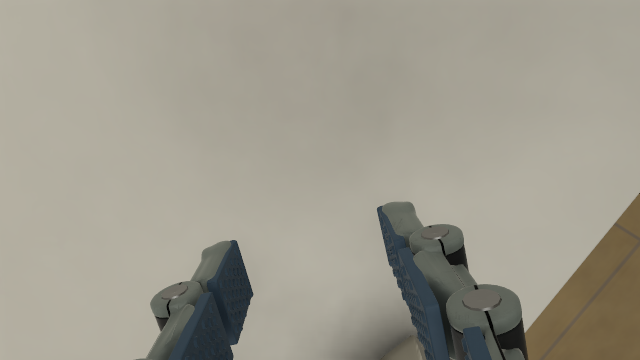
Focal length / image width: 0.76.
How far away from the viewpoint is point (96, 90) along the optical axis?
0.227 meters

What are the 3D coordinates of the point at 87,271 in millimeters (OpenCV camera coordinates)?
(-119, 47, 252)

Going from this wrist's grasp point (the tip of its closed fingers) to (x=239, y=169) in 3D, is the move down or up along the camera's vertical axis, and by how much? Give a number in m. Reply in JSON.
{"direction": "up", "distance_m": 0.038}

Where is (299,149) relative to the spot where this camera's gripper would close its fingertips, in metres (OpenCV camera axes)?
(-0.008, -0.048, 0.066)

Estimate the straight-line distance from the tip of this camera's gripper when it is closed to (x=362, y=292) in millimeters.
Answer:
93

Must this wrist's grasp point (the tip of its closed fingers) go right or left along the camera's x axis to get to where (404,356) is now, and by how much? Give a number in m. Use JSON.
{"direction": "right", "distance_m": 0.045}

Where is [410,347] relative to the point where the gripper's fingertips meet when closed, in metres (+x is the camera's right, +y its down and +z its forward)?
(0.049, 0.053, 0.084)

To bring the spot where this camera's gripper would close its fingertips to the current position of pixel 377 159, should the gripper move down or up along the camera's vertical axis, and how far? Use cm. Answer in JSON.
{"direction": "up", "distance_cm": 4.3}

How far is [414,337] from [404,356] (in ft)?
0.041

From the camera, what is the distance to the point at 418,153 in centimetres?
23.6

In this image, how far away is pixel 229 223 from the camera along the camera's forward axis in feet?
0.803

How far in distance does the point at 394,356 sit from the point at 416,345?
0.046ft

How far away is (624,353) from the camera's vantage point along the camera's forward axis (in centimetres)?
112.0

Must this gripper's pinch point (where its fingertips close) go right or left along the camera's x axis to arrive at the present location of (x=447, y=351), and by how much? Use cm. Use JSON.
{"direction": "right", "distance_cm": 3.3}

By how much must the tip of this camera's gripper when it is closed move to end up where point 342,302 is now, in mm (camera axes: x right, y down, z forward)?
(14, 31, 88)

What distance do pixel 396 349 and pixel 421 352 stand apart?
0.055 feet

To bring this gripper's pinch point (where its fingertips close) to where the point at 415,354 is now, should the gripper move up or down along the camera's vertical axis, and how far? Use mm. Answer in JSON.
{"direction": "down", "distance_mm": 54}

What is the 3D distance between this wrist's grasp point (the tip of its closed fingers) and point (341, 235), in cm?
7.9

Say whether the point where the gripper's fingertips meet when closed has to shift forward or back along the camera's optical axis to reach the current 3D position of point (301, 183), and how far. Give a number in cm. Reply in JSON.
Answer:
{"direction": "forward", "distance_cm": 7.0}

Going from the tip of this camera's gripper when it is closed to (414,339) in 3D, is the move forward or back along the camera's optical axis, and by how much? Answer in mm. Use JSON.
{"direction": "forward", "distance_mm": 88}
